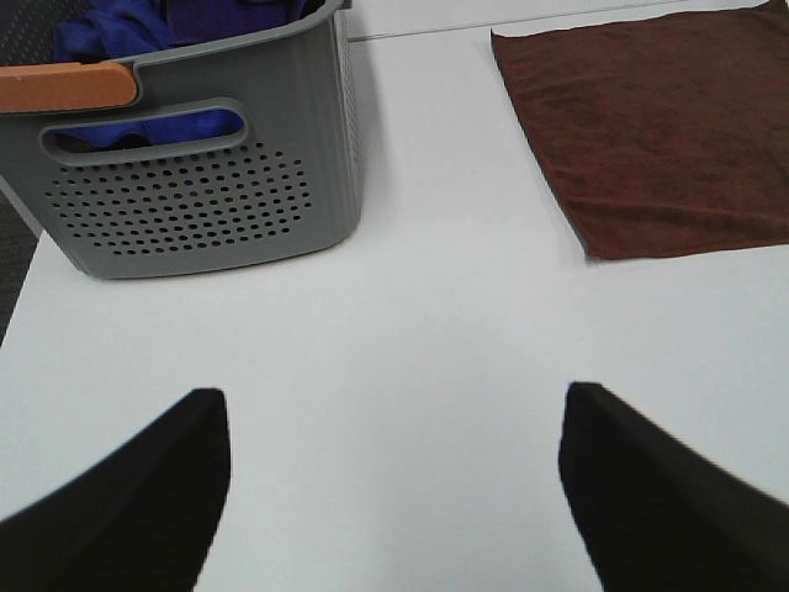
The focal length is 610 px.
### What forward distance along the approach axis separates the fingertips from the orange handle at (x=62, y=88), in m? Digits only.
0.236

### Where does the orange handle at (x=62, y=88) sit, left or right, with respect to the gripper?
left

